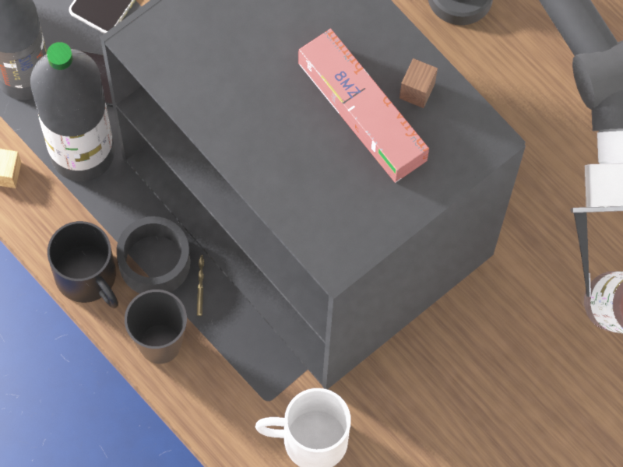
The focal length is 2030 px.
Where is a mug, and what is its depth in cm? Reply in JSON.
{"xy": [312, 428], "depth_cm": 263.3}
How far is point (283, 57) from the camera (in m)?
2.40
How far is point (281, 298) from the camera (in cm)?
269.0
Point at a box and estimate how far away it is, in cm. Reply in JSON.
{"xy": [363, 105], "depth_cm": 234.3}
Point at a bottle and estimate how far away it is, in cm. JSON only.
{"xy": [72, 113], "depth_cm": 253.9}
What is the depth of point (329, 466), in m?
2.61
